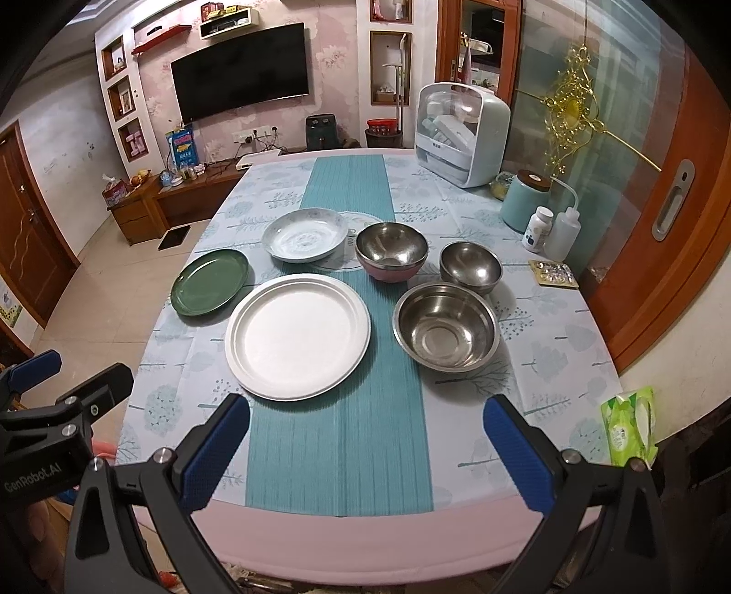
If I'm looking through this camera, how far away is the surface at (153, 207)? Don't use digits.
one hundred seventy-three centimetres
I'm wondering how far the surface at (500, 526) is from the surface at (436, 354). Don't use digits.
twenty-six centimetres
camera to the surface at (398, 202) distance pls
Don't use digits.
sixty-five centimetres
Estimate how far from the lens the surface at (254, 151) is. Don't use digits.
one hundred ninety centimetres
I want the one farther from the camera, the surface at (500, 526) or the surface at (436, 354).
the surface at (436, 354)
